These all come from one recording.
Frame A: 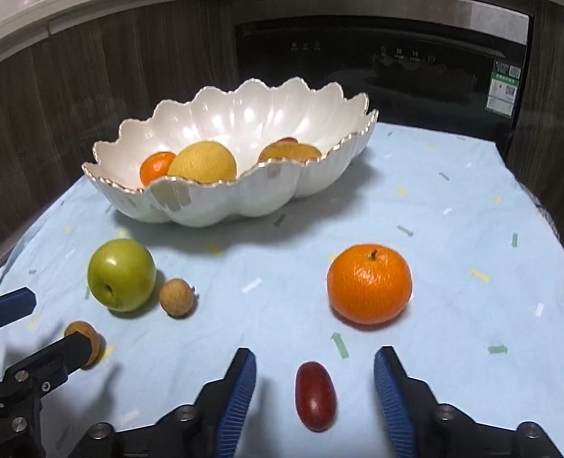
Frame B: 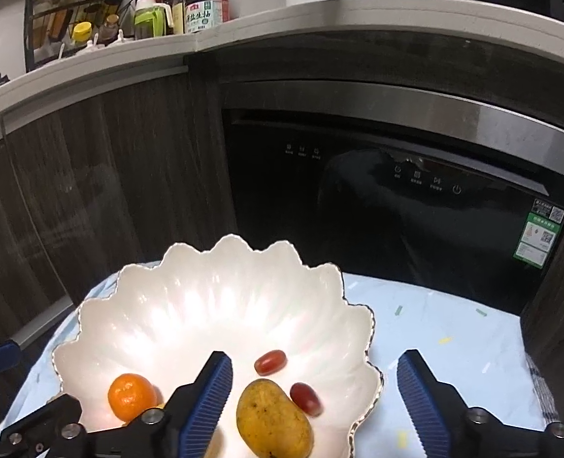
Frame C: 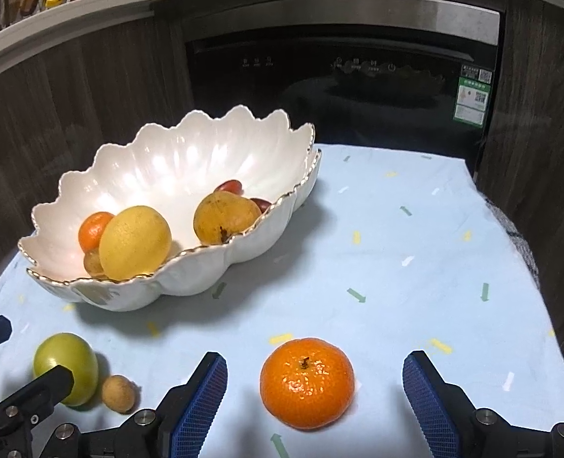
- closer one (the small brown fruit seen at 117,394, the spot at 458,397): the spot at 458,397
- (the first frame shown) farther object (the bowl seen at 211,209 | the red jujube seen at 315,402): the bowl
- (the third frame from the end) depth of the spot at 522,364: 4.5 inches
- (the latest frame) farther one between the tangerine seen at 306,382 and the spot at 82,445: the tangerine seen at 306,382
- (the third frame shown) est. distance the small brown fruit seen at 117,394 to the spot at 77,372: 1.2 inches
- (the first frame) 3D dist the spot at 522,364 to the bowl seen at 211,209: 8.4 inches
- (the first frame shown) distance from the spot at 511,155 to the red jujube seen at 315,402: 18.5 inches
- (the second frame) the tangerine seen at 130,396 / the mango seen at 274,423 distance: 4.8 inches
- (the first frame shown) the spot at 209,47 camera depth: 24.1 inches
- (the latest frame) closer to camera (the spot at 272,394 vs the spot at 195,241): the spot at 272,394
